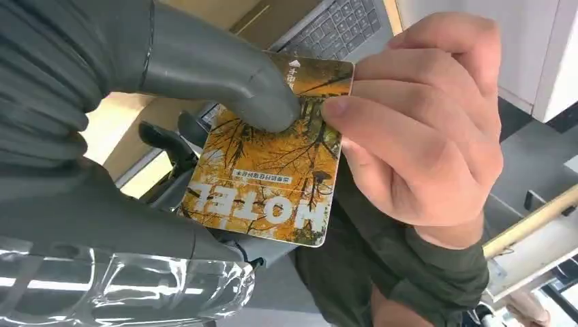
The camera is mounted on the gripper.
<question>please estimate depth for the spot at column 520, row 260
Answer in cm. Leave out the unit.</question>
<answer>234</answer>
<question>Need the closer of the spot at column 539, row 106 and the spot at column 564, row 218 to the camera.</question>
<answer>spot at column 539, row 106</answer>
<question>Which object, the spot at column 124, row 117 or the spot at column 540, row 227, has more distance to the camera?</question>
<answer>spot at column 540, row 227</answer>
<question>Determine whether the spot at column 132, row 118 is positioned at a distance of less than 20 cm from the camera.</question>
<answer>no</answer>
